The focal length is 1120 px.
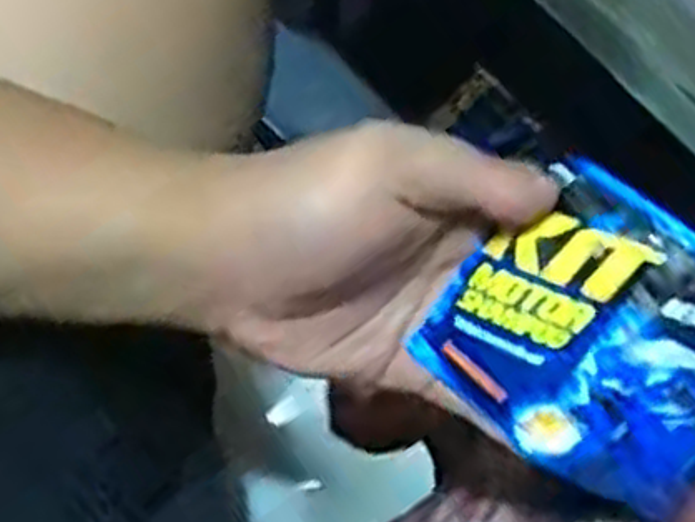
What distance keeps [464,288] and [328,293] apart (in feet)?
0.150

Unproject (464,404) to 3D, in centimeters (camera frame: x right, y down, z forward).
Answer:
(3.9, 4.8, 37.5)

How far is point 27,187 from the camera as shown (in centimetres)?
36.3

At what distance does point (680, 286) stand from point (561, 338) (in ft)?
0.131

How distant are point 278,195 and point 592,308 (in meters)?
0.105

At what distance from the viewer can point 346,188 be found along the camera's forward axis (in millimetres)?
349

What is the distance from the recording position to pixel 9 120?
36.7cm

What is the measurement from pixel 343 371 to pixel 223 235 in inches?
2.53

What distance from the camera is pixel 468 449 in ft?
1.755

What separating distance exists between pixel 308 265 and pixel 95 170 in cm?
7.8

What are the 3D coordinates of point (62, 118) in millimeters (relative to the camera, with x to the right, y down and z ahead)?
(-95, -47, 369)

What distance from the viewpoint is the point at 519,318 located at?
0.359m

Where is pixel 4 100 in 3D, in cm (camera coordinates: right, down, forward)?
(-11.4, -5.3, 36.8)

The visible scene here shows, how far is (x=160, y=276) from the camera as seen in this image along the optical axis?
14.29 inches

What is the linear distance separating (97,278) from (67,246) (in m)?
0.014

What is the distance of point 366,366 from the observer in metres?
0.383

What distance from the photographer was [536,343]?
0.357 meters

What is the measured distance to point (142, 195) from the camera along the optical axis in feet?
1.189
